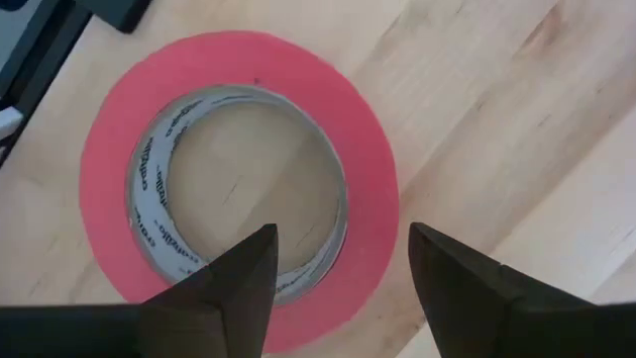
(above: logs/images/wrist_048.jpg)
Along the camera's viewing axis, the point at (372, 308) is 14.3 cm out.
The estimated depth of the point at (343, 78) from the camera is 10.8 cm.
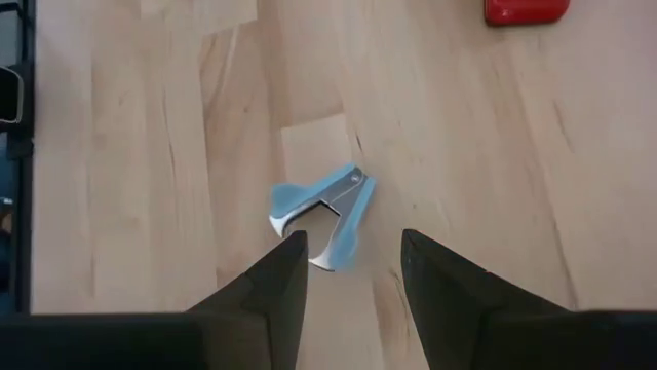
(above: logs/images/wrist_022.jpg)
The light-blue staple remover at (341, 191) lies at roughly 17.2 cm from the camera.
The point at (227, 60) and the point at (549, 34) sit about 18.8 cm from each other.
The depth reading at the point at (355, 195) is 17.0 cm.
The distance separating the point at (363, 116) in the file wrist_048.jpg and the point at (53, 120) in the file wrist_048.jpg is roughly 13.2 cm.
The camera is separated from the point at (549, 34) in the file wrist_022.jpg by 17.1 cm.
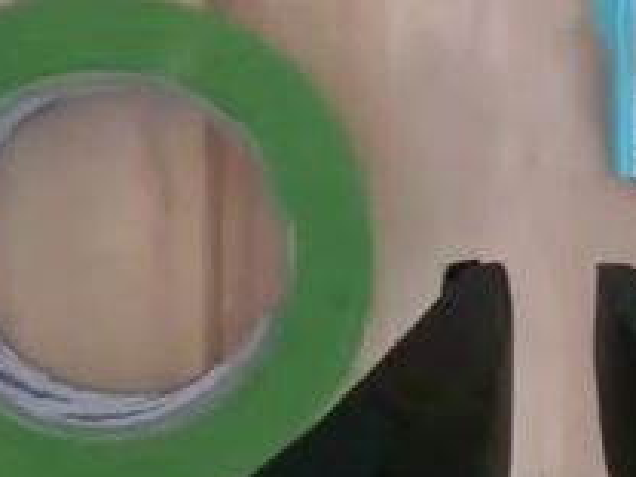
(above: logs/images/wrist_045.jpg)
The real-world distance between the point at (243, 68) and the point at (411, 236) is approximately 6.2 cm.
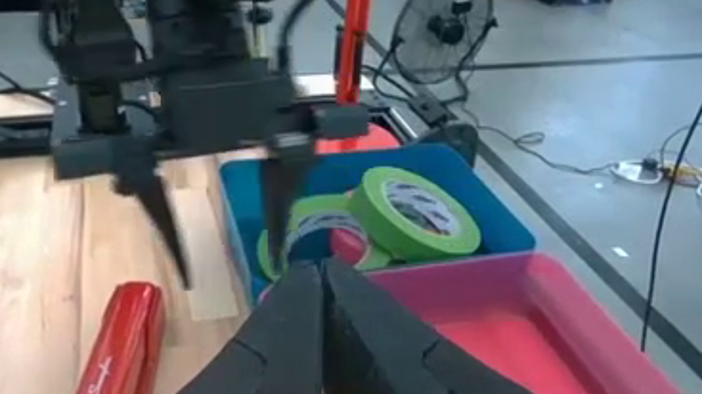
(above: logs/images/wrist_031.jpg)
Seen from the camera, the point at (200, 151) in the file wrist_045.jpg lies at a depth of 25.2 cm.
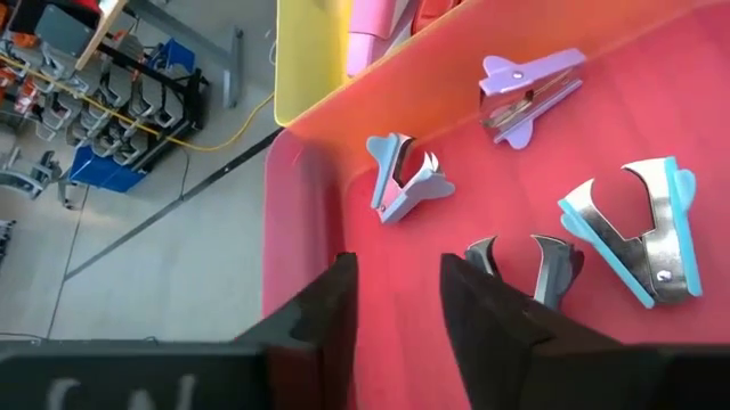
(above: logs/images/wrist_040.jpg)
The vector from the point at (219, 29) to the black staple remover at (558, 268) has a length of 346.4 cm.
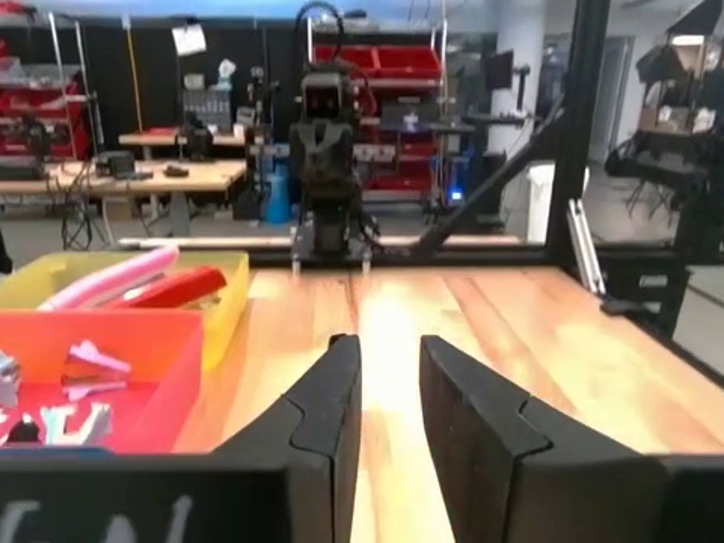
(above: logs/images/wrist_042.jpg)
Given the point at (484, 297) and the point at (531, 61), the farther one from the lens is the point at (531, 61).
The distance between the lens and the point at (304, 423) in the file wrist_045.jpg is 23.6 cm.
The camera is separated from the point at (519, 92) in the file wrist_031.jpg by 318.2 cm.
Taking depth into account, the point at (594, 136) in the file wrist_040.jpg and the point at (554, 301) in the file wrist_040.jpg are 8.4 cm apart.
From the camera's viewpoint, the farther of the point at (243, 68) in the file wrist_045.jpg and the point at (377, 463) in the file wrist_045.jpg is the point at (243, 68) in the file wrist_045.jpg.
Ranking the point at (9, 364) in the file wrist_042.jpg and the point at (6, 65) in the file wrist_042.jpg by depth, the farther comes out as the point at (6, 65) in the file wrist_042.jpg.
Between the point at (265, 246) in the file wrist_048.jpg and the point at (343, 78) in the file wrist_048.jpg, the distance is 6.0 cm.
